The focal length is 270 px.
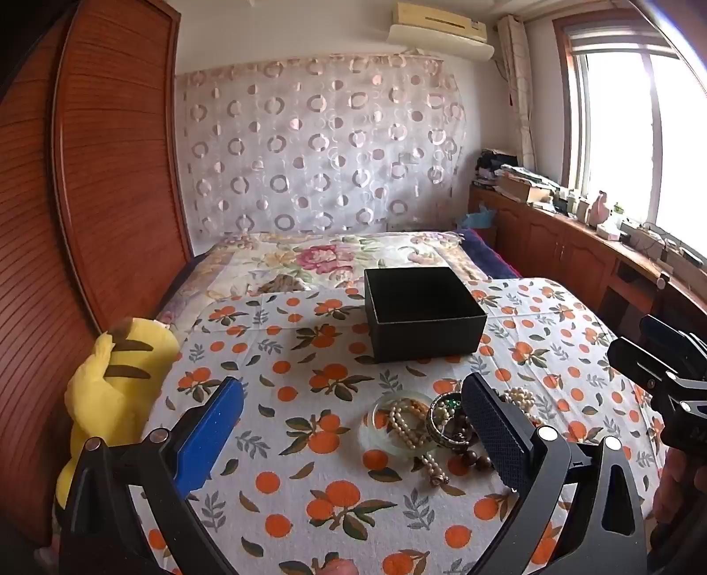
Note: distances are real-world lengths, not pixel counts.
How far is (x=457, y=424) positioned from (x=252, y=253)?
4.073 ft

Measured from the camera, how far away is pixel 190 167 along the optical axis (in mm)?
1726

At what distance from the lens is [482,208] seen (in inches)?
75.86

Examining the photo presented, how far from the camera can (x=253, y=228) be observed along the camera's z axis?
2093mm

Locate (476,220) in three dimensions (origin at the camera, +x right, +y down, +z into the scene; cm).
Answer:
(91.4, -59.7, 179.9)

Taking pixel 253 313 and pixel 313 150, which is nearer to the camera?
pixel 253 313

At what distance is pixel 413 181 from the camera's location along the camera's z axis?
203.0cm

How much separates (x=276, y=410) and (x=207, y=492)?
110 mm

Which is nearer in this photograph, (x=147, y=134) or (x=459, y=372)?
(x=459, y=372)

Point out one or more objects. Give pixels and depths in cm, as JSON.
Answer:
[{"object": "orange-print cloth", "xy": [309, 398], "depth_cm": 26.3}]

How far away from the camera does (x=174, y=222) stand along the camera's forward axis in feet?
3.42

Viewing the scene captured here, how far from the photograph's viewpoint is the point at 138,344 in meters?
0.41

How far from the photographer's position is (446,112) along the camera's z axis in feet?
5.68

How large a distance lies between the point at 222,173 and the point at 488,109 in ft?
7.63

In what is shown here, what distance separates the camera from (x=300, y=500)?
0.555ft

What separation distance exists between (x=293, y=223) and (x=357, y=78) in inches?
51.52

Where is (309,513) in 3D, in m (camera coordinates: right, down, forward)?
(-0.034, 0.163, 0.160)

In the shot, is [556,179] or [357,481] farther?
[556,179]
